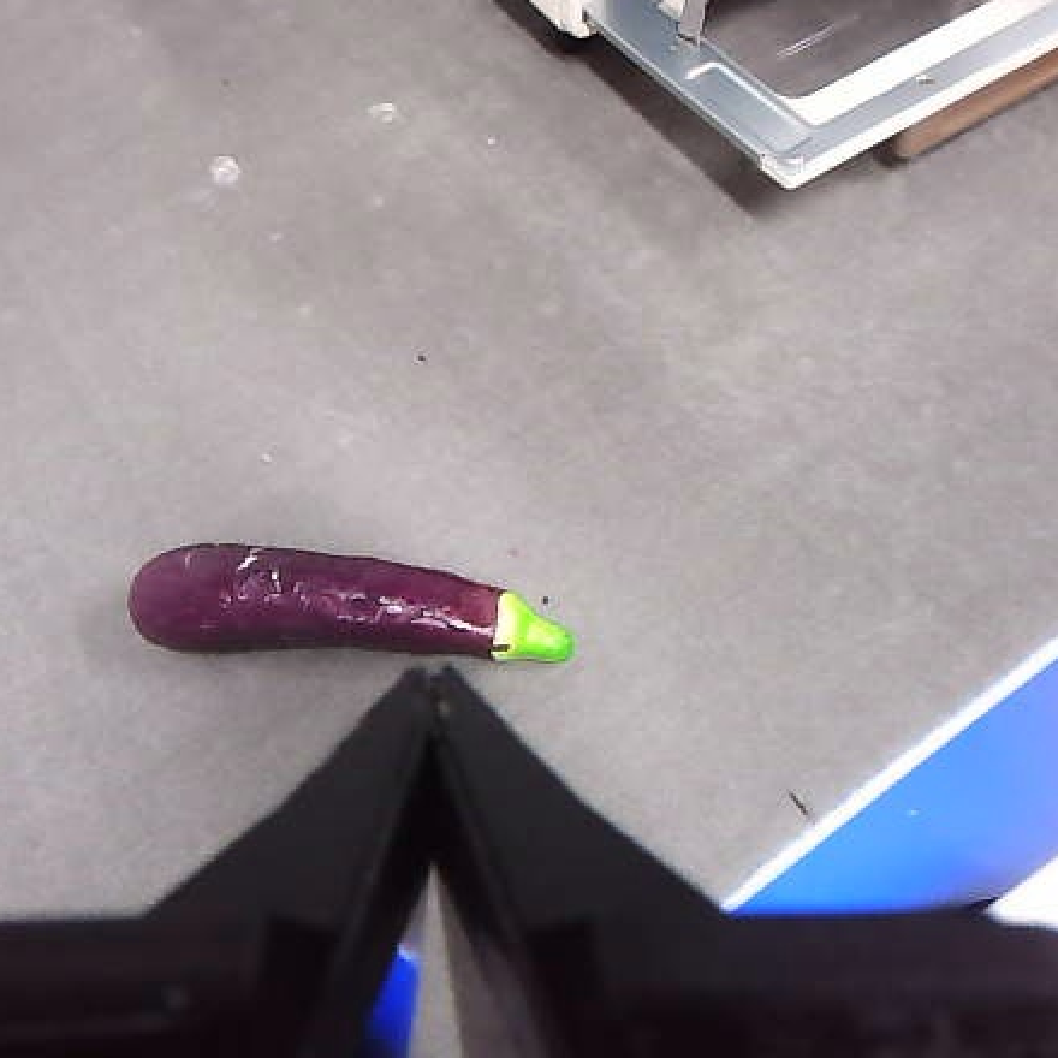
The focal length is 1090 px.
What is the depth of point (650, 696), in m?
0.403
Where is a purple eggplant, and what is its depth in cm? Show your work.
Location: (340, 607)
Edge pixels: (128, 596), (532, 607)
Span in pixels = sqrt((532 - 128)^2 + (607 - 596)^2) = 404 px
Physical span: about 15.3 cm
Distance = focal length * physical span / span in pixels = 1090 * 15.3 / 404 = 41.3 cm
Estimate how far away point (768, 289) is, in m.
0.490
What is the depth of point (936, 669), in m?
0.394
